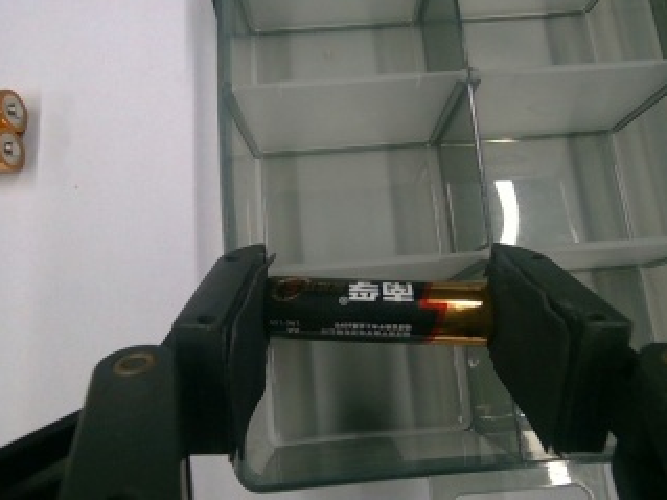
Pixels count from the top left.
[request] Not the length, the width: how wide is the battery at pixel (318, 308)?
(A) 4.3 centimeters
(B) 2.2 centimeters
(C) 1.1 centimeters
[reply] C
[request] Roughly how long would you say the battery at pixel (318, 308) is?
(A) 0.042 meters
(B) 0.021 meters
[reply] A
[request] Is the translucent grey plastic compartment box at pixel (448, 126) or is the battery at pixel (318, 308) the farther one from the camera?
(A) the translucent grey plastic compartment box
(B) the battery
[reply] A
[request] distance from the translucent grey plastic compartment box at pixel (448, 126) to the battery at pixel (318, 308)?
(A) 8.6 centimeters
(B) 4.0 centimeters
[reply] A
